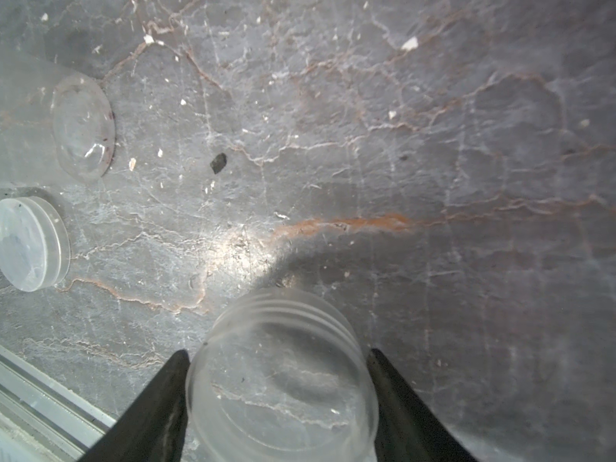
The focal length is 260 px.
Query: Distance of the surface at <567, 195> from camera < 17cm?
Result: yes
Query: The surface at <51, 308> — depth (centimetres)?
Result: roughly 16.0cm
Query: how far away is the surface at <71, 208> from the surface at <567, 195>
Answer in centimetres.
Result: roughly 22.5cm
